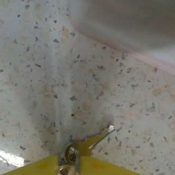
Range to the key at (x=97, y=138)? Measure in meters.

0.10 meters.

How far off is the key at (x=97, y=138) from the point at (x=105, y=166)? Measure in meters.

0.02 meters.

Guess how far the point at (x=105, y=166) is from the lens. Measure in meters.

0.08 meters.

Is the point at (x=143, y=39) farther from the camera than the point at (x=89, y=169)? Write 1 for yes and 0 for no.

1

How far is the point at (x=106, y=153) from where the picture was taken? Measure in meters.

0.10 meters.

